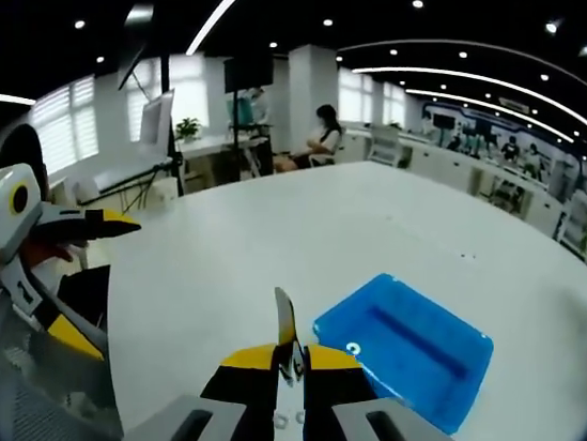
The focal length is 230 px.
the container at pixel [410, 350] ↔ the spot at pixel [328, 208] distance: 402mm
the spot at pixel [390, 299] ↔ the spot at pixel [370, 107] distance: 6036mm
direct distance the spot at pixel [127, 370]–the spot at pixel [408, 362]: 318mm
